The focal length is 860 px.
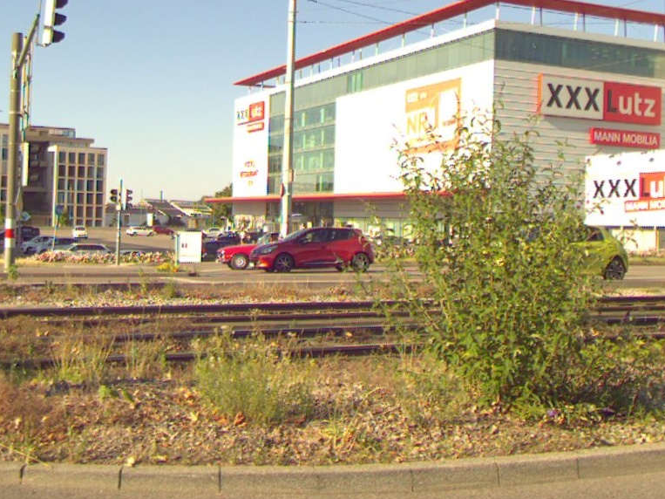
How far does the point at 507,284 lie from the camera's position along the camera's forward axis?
232 inches

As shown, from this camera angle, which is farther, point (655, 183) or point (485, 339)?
point (655, 183)

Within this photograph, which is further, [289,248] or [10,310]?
[289,248]

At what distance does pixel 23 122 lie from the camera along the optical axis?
21931mm

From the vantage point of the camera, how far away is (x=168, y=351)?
8.92m

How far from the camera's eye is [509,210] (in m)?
5.79

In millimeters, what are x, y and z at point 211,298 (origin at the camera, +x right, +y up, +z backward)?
(-2152, -839, -15051)

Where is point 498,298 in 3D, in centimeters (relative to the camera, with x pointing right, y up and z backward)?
(101, -29, -560)

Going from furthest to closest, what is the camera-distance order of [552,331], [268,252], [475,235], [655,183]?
[655,183], [268,252], [475,235], [552,331]

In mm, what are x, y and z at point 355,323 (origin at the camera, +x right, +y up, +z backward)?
(268, -946, -11776)

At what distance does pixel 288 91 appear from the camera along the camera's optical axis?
3810cm

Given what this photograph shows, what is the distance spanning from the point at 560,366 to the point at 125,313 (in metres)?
7.20

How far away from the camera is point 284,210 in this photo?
38.2m

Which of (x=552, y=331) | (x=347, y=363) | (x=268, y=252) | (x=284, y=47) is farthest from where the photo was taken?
(x=284, y=47)

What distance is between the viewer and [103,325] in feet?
34.4

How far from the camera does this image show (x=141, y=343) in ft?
27.4

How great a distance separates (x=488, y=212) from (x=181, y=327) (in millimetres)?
5786

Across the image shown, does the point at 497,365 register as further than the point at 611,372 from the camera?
No

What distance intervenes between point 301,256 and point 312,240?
2.13 feet

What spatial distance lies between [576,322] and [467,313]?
679 mm

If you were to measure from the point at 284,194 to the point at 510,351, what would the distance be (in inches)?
1294

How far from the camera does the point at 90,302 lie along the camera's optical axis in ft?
42.7

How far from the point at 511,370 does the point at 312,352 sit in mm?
4071
